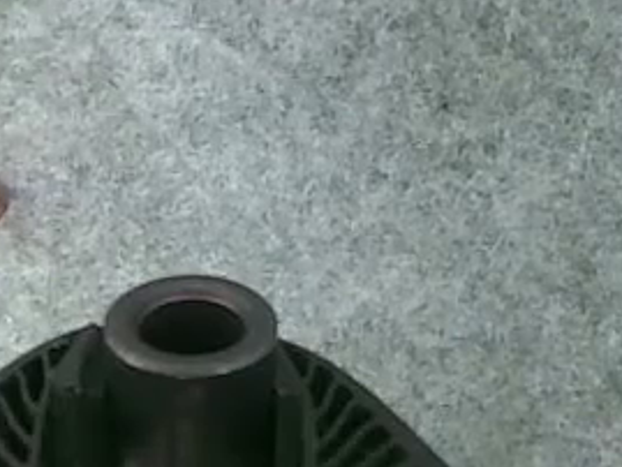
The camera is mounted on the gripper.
Input: Which one is deeper in the image, the point at x=368, y=273 or the point at x=179, y=451?
Output: The point at x=368, y=273 is deeper.
Input: Which one is deeper in the image, the point at x=174, y=440 or the point at x=352, y=248?
Output: The point at x=352, y=248 is deeper.
Input: Which one is deeper in the image, the point at x=190, y=368 or the point at x=419, y=313?
Output: The point at x=419, y=313 is deeper.
